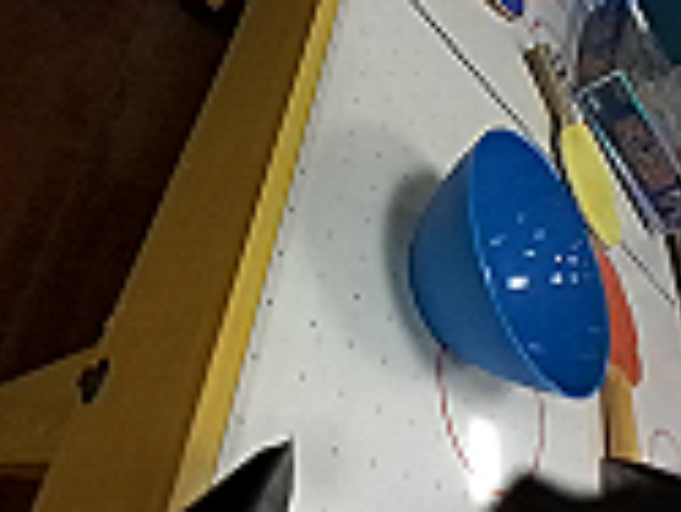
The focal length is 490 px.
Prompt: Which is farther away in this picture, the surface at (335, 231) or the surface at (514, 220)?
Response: The surface at (514, 220)

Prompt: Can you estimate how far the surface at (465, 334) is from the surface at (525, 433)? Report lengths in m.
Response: About 0.135 meters

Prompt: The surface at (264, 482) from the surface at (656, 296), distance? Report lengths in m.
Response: About 0.737 meters

